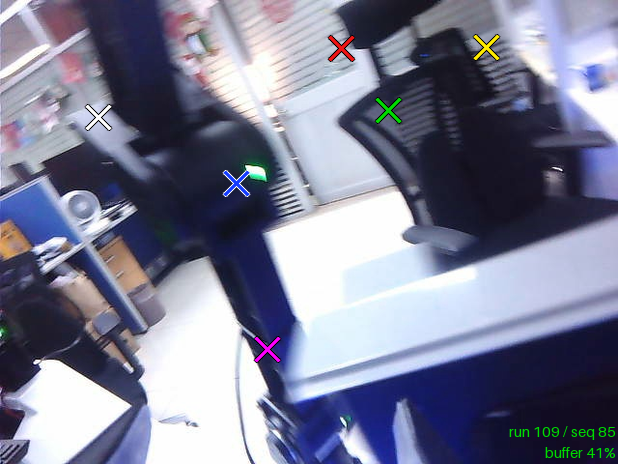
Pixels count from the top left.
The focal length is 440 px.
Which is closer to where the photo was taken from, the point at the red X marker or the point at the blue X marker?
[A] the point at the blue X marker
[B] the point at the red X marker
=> A
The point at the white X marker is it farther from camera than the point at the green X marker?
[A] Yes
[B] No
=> B
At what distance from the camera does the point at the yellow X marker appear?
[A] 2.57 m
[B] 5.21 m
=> A
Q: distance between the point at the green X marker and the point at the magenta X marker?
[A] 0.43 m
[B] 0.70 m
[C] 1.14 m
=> C
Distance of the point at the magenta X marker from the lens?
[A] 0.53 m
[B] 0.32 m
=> B
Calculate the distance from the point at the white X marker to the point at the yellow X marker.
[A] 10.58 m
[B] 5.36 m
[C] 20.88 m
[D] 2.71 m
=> D
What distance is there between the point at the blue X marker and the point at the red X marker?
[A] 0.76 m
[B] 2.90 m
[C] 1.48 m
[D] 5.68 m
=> B
